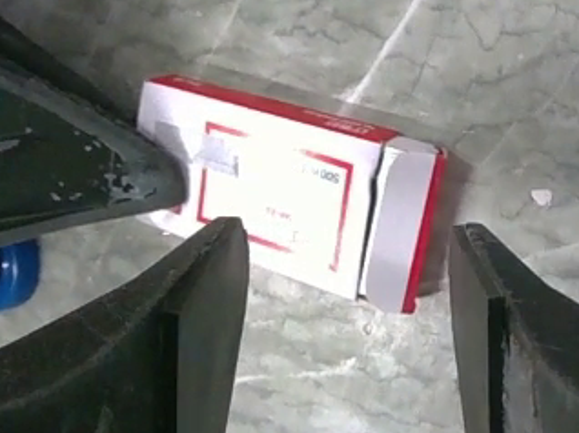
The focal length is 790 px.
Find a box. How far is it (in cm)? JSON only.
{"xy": [323, 179], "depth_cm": 18.3}
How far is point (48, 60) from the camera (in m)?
0.201
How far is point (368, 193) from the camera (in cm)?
17.8
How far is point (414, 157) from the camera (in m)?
0.174
